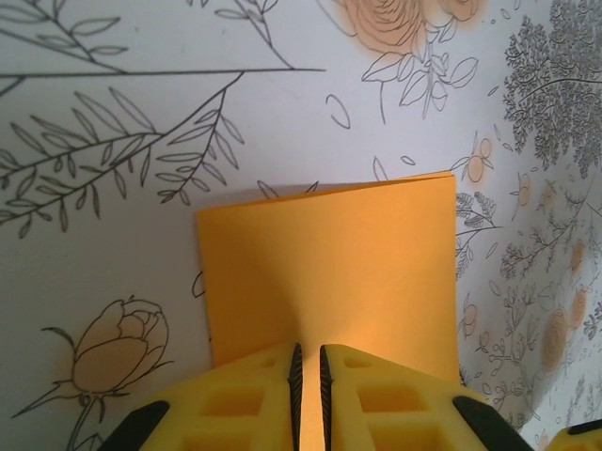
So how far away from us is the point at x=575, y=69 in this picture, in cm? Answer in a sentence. The camera sees the point at x=575, y=69 at a depth of 19.9 centimetres.
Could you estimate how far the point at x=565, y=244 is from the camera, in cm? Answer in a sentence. Looking through the camera, the point at x=565, y=244 is about 21.4 centimetres away.
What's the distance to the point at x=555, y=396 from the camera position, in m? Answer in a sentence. Looking through the camera, the point at x=555, y=396 is about 0.227 metres away.
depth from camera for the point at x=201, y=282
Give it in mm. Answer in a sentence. From the lens, the point at x=201, y=282 is about 79 millimetres away.
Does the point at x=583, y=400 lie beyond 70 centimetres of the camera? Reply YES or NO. NO
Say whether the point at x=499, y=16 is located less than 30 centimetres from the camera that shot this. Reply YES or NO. YES
